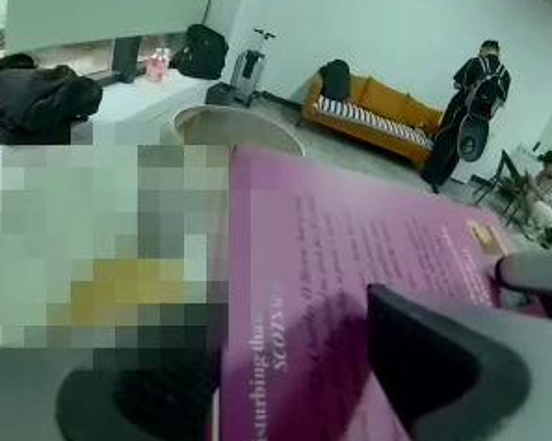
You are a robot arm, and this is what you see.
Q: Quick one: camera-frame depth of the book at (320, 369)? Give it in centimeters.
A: 9.5 cm.
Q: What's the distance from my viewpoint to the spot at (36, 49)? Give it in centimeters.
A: 64.8 cm.
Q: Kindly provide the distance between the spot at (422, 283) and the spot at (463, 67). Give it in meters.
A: 3.003 m.
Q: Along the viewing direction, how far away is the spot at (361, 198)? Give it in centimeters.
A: 13.0 cm.
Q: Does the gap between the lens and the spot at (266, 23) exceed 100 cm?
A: Yes.
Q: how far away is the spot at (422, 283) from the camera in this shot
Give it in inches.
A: 4.8 in.
